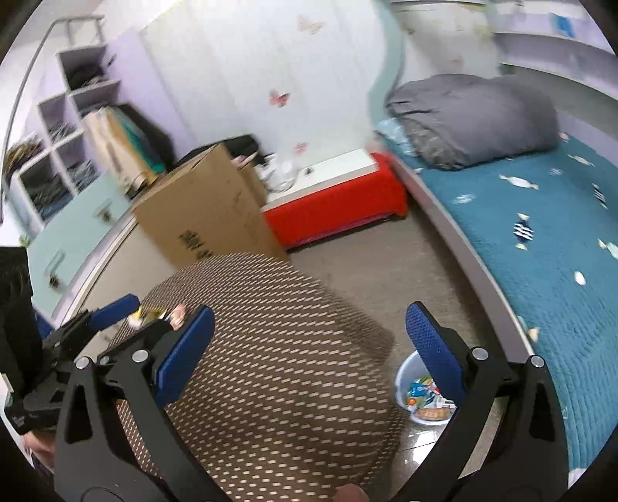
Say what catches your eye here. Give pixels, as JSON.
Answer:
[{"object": "pale blue plastic bucket", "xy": [405, 380]}]

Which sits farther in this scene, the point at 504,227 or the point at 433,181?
the point at 433,181

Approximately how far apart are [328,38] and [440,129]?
870 millimetres

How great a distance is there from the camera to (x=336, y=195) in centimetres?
127.3

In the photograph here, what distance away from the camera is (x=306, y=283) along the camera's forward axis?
12.56 inches

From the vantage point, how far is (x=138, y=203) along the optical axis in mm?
859

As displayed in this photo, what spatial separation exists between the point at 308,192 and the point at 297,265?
0.45m

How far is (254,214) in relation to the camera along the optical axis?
3.871 feet

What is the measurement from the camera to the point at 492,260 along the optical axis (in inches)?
19.80

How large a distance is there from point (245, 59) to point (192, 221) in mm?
1010

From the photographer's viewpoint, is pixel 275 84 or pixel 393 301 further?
pixel 275 84

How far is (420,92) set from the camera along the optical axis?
3.273ft

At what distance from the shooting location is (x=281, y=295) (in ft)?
1.05

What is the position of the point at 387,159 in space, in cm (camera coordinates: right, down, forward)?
(48.5, -49.1, 137.2)

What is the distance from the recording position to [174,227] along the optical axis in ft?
3.05

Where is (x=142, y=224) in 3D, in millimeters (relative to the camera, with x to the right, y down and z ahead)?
(-786, -62, 914)

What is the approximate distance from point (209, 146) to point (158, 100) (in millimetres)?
508

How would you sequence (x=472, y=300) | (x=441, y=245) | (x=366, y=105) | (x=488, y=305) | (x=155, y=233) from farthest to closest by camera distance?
(x=366, y=105), (x=441, y=245), (x=155, y=233), (x=472, y=300), (x=488, y=305)
